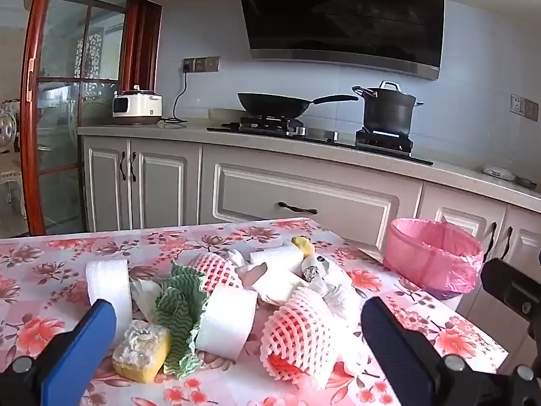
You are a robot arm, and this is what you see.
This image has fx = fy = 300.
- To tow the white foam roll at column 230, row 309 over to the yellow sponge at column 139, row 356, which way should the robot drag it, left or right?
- left
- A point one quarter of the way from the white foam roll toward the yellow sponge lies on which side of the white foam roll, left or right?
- left
